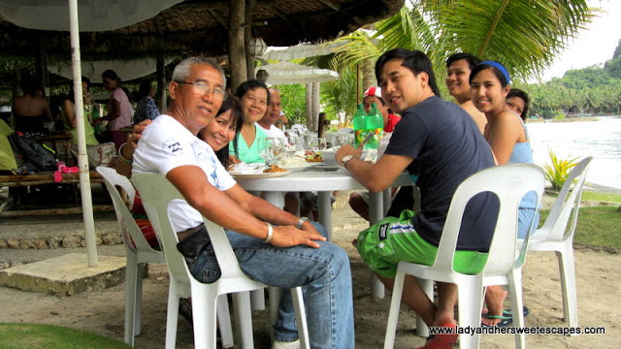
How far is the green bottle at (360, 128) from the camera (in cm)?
426.6
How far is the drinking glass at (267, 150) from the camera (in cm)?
288.3
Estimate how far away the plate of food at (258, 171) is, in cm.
252.4
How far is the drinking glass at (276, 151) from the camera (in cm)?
287.5
